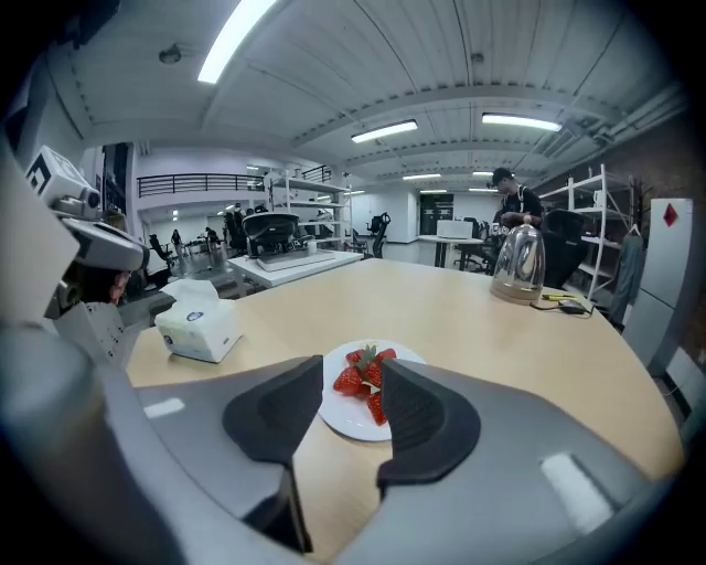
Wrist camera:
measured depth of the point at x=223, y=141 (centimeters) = 201.4
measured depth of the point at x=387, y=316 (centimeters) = 35.1
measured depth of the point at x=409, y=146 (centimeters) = 327.3
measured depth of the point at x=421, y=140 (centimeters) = 293.3
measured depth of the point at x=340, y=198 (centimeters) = 429.9
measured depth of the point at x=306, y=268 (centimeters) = 73.1
